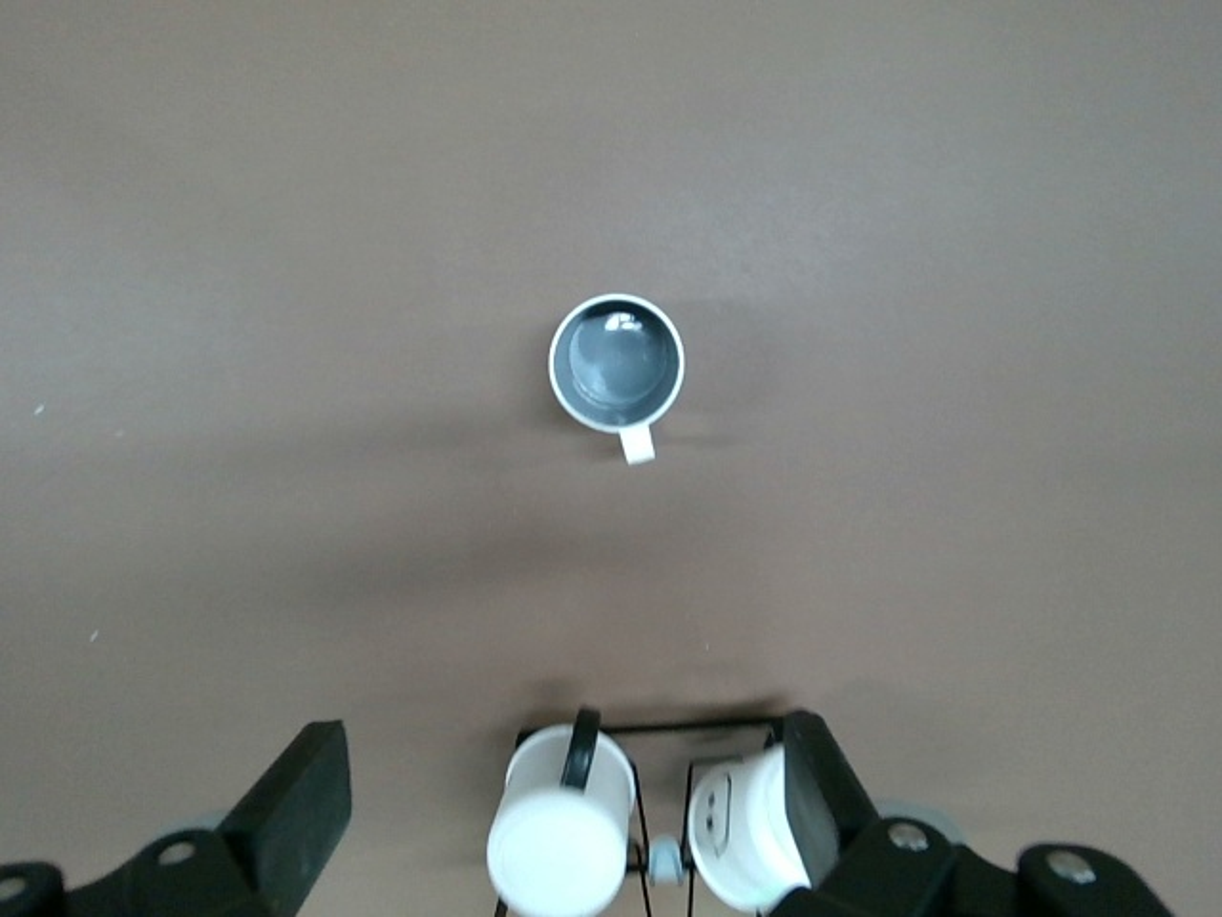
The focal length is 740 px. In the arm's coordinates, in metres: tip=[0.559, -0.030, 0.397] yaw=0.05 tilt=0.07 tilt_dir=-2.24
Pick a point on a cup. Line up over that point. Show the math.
Cup: pixel (558, 839)
Spot straight below the gripper: (621, 450)
Error right in the picture ≈ -0.036 m
Error up in the picture ≈ -0.215 m
Picture right, in the arm's axes = (cos(yaw), sin(yaw)) = (cos(0.05), sin(0.05)) = (0.999, 0.050)
Picture up, in the arm's axes = (-sin(yaw), cos(yaw)) = (-0.050, 0.999)
Move = error right × picture right + error up × picture up = -0.036 × (0.999, 0.050) + (-0.215) × (-0.050, 0.999) = (-0.025, -0.217) m
New position = tip + move = (0.559, -0.030) + (-0.025, -0.217) = (0.534, -0.247) m
Distance to move = √((-0.025)² + (-0.217)²) = 0.218 m
Lined up before moving (within 0.02 m)? 0.218 ≥ 0.02, so no
